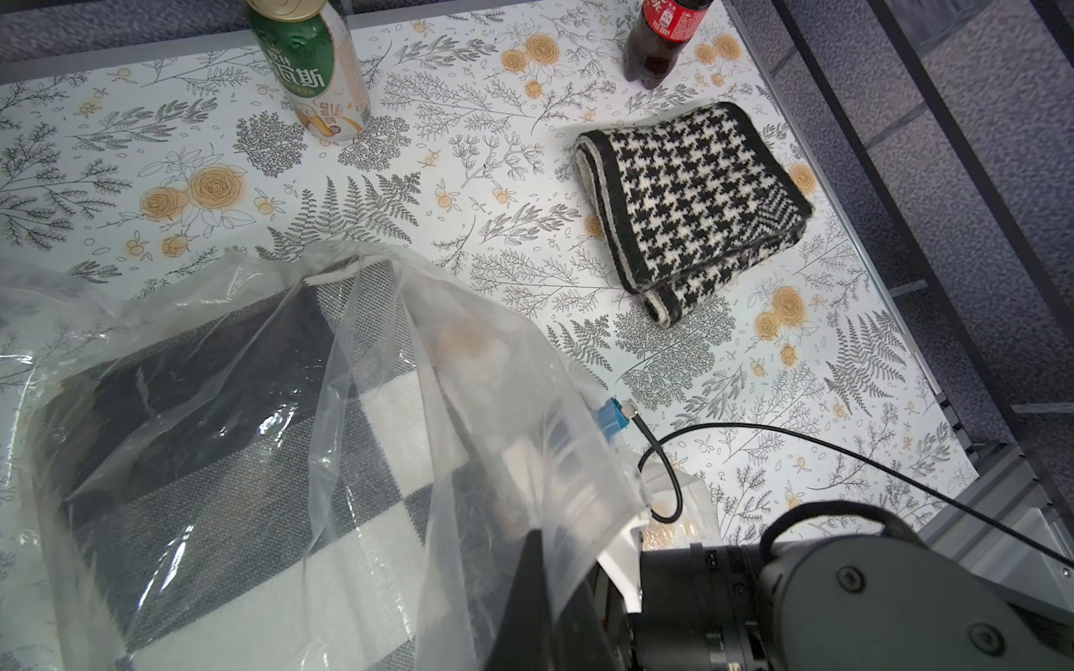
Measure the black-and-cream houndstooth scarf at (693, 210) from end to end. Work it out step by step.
Real size ~ 17.5 cm
Endpoints: (637, 126), (736, 274)
Apparent size = sqrt((736 - 637)**2 + (274 - 126)**2) = 178 px
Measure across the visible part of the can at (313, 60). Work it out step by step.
Real size ~ 6.3 cm
Endpoints: (278, 79), (352, 41)
Apparent size = sqrt((352 - 278)**2 + (79 - 41)**2) = 83 px
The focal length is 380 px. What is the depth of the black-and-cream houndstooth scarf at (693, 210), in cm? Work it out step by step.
Depth = focal length * real size / apparent size = 380 * 17.5 / 178 = 37.4 cm
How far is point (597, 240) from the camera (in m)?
0.401
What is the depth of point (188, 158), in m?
0.328
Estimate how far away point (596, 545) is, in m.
0.085
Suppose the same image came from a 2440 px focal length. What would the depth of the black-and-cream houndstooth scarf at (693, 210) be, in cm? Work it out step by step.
Depth = focal length * real size / apparent size = 2440 * 17.5 / 178 = 239.9 cm
